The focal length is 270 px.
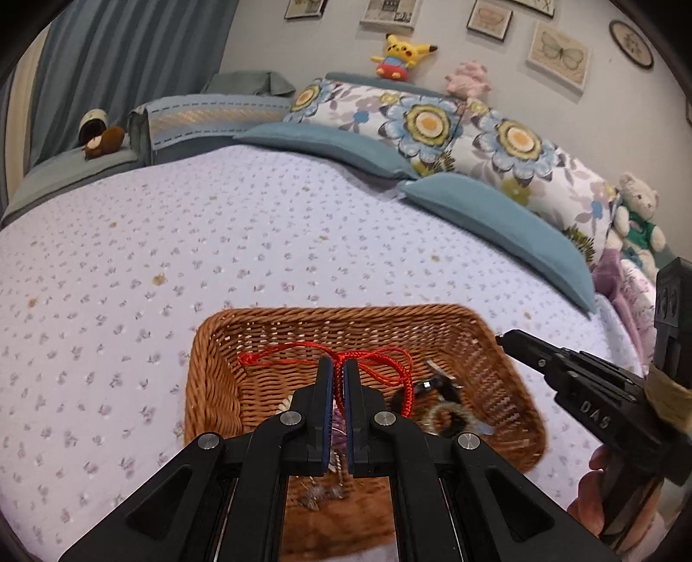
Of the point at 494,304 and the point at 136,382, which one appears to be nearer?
the point at 136,382

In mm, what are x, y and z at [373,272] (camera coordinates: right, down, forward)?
(51, -37, 415)

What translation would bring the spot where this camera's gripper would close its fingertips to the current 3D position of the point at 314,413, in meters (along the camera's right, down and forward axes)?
(-0.008, 0.004, -0.049)

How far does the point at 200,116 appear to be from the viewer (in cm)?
70.6

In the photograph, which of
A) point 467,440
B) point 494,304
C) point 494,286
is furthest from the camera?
point 494,286

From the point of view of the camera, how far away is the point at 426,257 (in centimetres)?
49.6

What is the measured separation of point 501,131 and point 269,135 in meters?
0.791

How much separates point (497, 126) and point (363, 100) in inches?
19.61

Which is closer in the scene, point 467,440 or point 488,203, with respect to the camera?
point 467,440

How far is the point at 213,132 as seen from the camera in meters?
0.770

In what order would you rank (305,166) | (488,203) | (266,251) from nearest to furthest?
(266,251) → (488,203) → (305,166)

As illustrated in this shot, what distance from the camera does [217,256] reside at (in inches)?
13.87

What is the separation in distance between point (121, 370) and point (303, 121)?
105.3cm

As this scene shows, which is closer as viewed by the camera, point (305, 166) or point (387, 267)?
point (387, 267)

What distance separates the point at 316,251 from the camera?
0.418 metres

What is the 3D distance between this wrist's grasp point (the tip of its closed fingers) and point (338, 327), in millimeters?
109

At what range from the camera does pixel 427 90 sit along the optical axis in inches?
31.70

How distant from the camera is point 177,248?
0.345m

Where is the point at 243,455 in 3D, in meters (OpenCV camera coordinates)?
(-0.028, 0.046, 0.063)

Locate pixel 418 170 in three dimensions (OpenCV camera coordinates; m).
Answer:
(0.260, -0.416, 0.790)

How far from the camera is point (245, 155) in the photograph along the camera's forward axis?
74.0 cm

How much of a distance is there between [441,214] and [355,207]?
0.231 m

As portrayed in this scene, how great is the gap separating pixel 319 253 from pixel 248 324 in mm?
225

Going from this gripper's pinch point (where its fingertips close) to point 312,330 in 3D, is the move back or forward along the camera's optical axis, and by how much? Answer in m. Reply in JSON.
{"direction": "forward", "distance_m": 0.103}

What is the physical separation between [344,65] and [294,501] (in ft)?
5.295

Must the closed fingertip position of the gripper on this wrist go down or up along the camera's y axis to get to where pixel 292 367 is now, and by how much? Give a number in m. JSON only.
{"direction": "down", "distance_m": 0.032}

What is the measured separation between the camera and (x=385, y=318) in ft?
0.819
